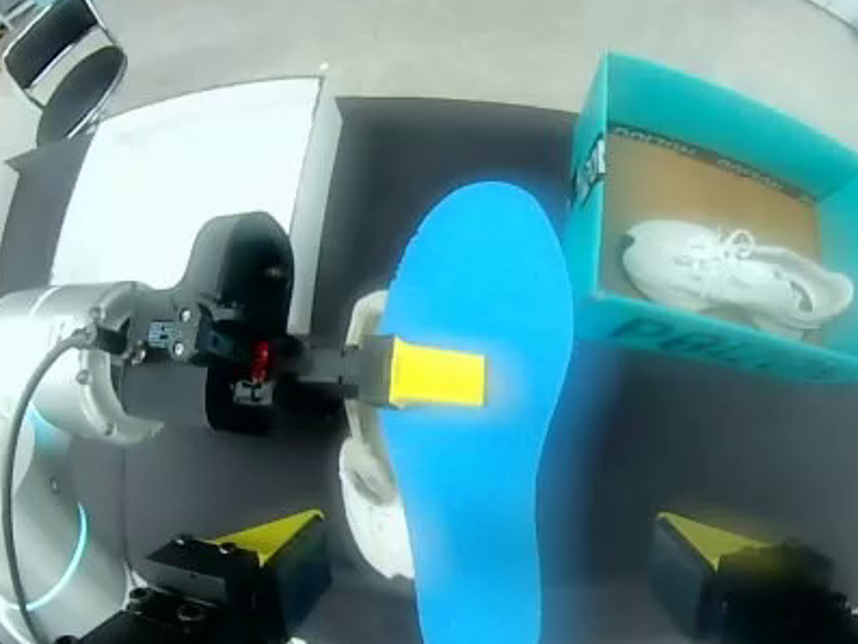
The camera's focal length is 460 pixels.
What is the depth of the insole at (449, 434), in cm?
19.8
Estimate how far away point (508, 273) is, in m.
0.212
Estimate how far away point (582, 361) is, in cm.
50.9
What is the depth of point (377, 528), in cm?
40.9
